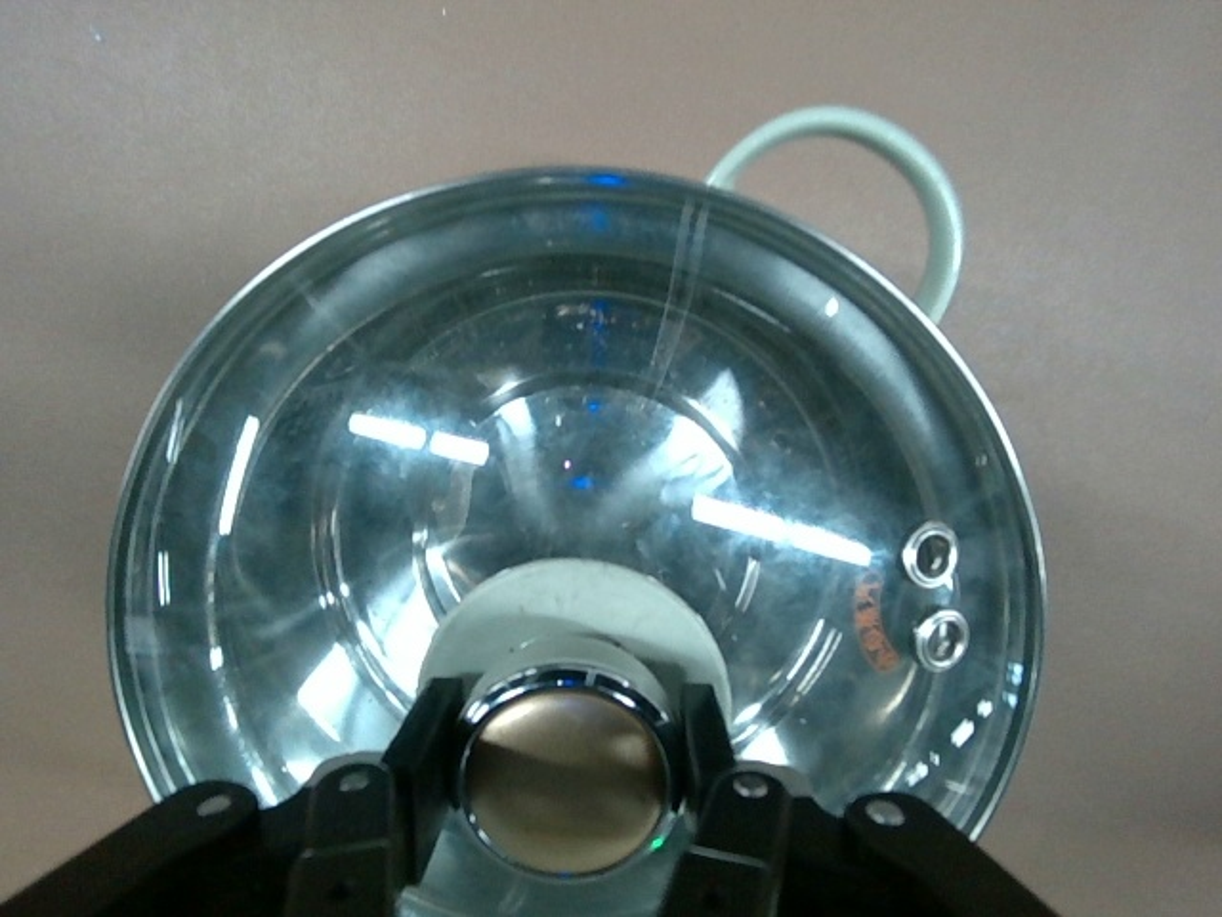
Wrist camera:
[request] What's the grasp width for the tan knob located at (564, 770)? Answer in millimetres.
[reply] About 37 mm across.
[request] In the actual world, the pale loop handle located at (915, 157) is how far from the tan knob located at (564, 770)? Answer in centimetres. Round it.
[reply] 27 cm
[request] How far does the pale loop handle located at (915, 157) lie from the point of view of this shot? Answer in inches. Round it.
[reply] Estimated at 12 in.
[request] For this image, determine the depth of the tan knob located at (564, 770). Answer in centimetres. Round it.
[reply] The depth is 13 cm.
